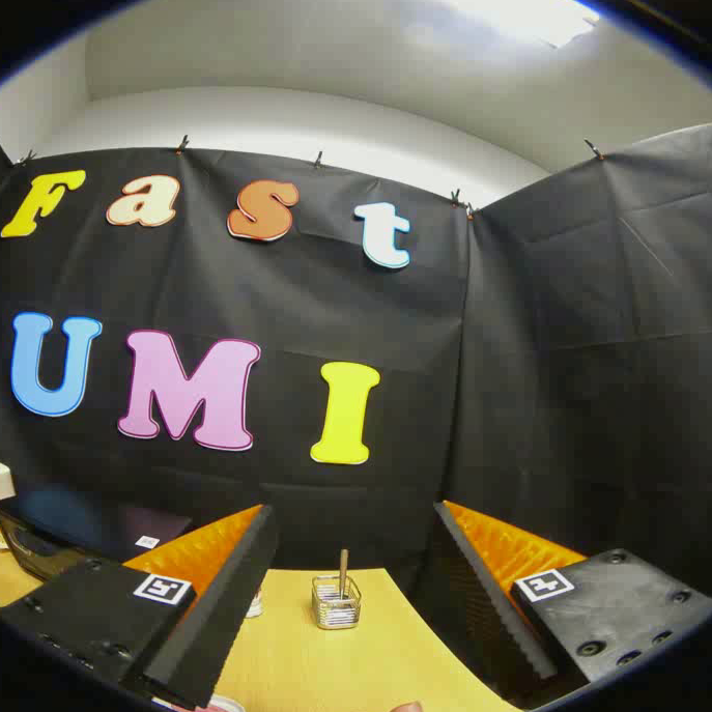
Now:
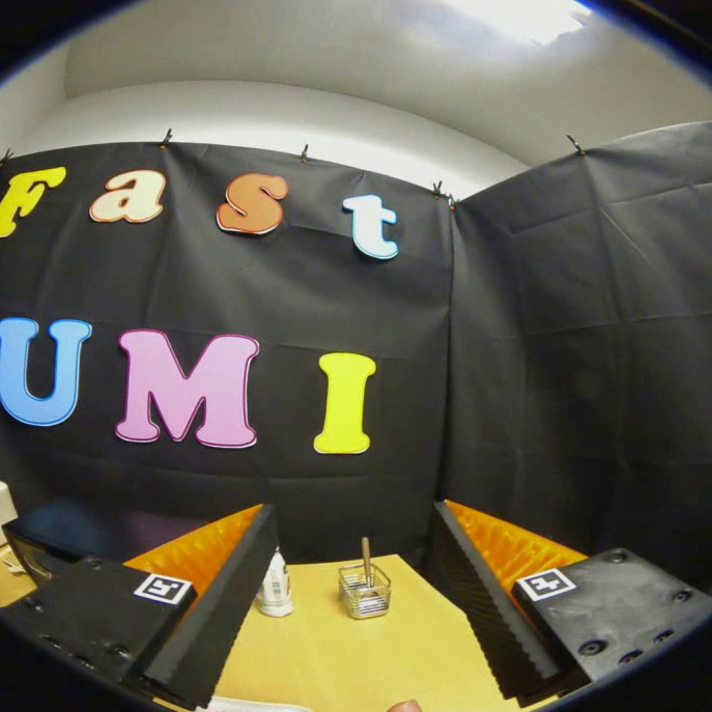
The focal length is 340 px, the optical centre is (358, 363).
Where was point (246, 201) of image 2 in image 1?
[256, 208]
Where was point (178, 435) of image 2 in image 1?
[177, 434]
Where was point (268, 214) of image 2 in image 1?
[278, 220]
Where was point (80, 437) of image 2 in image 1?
[84, 430]
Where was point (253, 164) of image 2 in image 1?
[266, 170]
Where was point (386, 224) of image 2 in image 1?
[398, 232]
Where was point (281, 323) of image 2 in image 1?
[285, 330]
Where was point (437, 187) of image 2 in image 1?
[455, 195]
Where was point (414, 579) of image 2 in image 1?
[389, 593]
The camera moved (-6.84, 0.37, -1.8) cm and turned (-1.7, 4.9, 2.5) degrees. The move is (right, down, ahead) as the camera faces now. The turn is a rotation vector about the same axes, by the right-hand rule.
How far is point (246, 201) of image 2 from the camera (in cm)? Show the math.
In image 1: (256, 208)
Lens distortion: too large to triangulate
Depth by eye ≈ 88.7 cm
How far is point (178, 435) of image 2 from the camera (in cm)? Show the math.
In image 1: (177, 434)
Lens distortion: too large to triangulate
Depth by eye ≈ 73.0 cm
